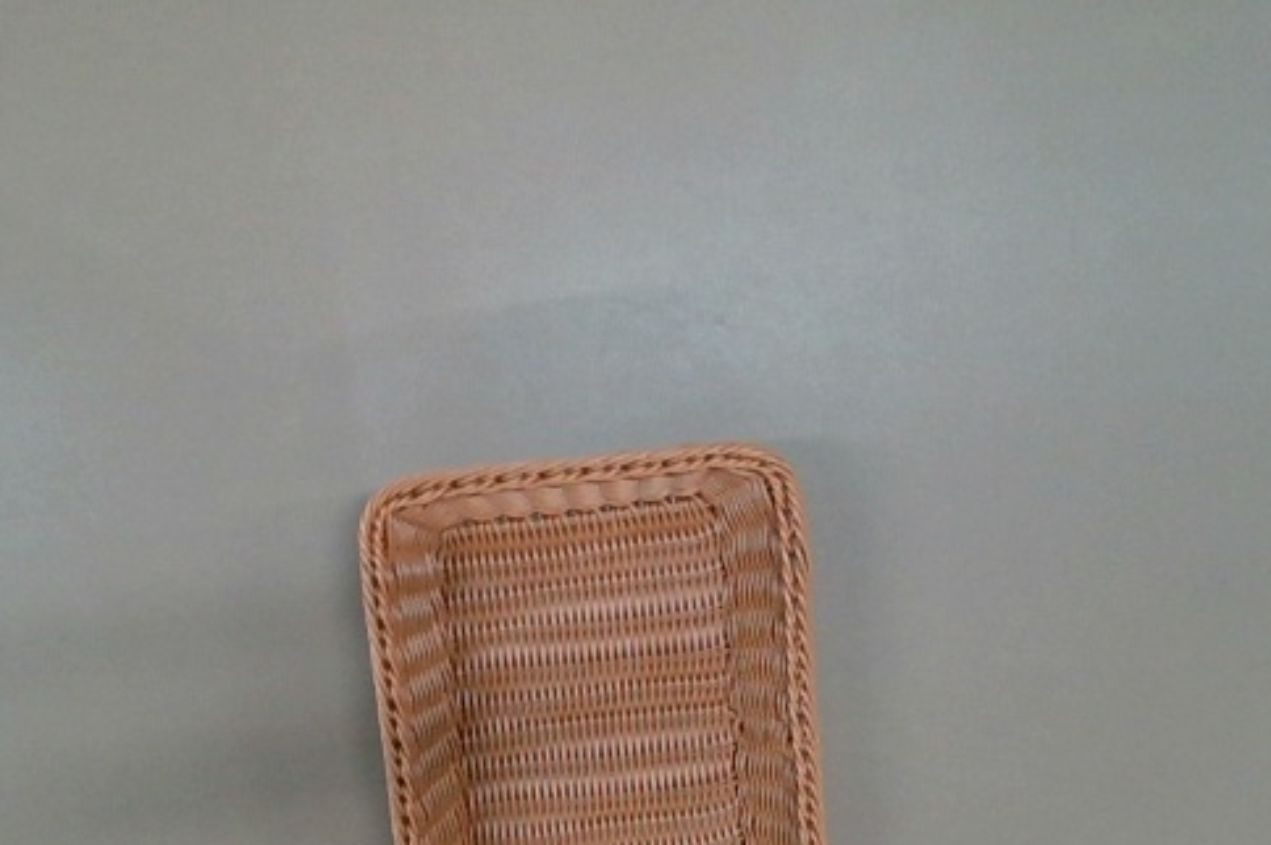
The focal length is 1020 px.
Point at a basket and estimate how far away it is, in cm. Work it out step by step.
Position in the image: (594, 633)
Opposite edges: (389, 769), (815, 726)
Apparent span = sqrt((815 - 389)^2 + (769 - 726)^2) = 428 px
Actual span: about 24.3 cm
Distance = focal length * actual span / apparent span = 1020 * 24.3 / 428 = 57.9 cm
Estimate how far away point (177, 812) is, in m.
0.635
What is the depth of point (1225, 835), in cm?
64.9
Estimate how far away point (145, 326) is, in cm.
60.0
